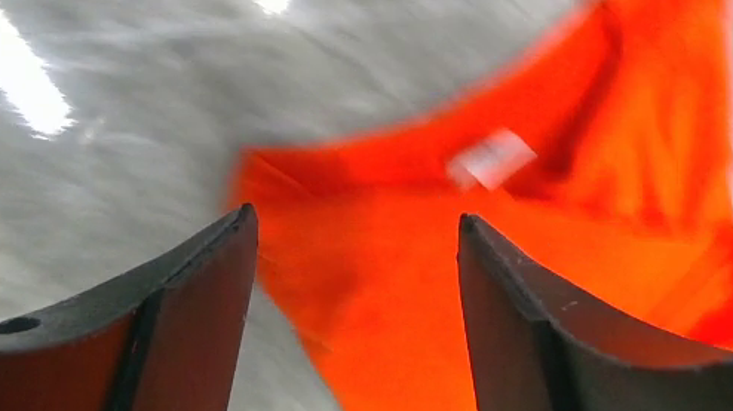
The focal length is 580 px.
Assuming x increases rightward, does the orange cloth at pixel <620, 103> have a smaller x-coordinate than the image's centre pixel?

no

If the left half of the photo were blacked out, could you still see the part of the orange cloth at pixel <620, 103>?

yes

